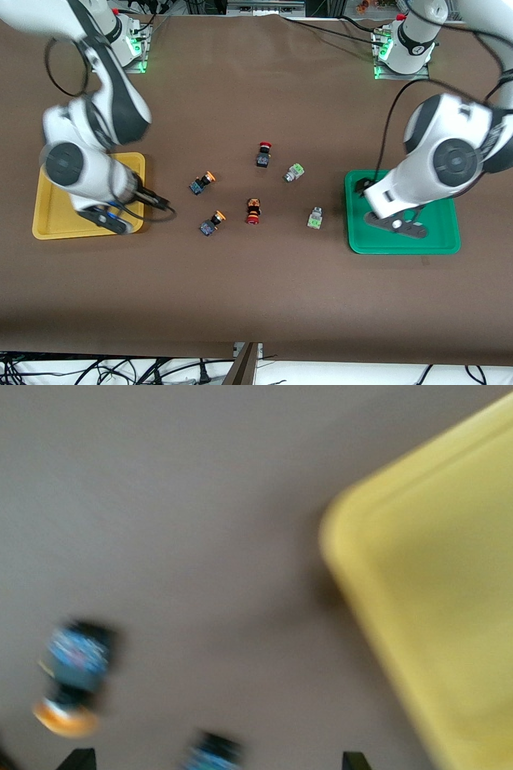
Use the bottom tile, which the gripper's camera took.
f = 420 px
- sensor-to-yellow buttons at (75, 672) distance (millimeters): 316
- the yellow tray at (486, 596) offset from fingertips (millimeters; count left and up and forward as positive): -188, 51, 151
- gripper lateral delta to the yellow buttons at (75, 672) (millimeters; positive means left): 120
